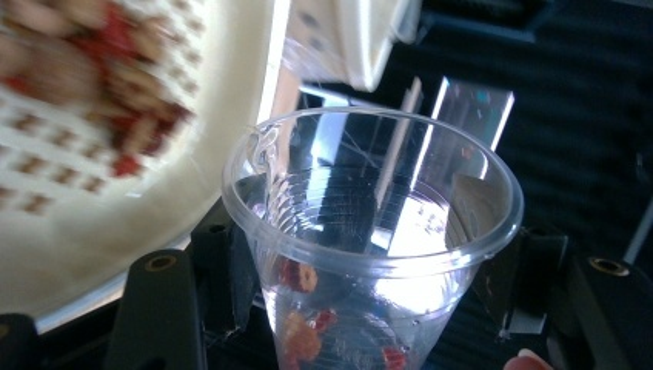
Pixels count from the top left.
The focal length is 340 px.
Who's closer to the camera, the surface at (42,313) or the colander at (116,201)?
The surface at (42,313)
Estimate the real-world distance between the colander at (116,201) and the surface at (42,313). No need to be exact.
5 cm
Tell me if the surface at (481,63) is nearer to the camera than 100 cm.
No
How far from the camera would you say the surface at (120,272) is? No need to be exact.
11 cm
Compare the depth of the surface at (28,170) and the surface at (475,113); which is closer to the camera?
The surface at (28,170)
